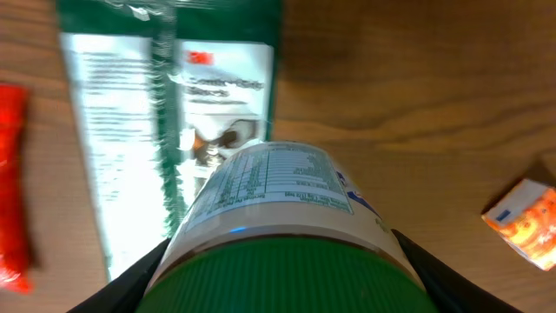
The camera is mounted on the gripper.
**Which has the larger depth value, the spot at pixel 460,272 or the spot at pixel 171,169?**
The spot at pixel 460,272

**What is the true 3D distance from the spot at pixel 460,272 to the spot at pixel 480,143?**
13.8 cm

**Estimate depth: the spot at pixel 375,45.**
20.3 cm

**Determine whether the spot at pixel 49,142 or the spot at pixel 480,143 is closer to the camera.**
The spot at pixel 49,142

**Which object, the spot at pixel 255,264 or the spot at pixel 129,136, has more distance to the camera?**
The spot at pixel 129,136

